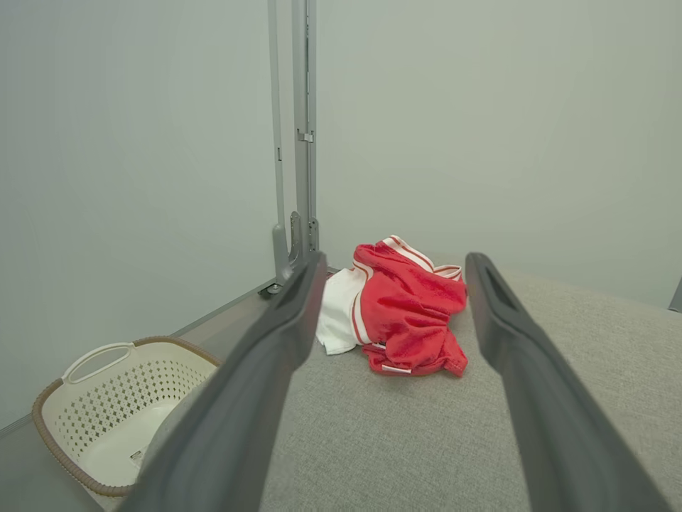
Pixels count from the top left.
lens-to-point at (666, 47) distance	0.533 m.
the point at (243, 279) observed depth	0.977 m.
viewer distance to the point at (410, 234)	0.944 m.
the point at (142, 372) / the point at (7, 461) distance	0.216 m.
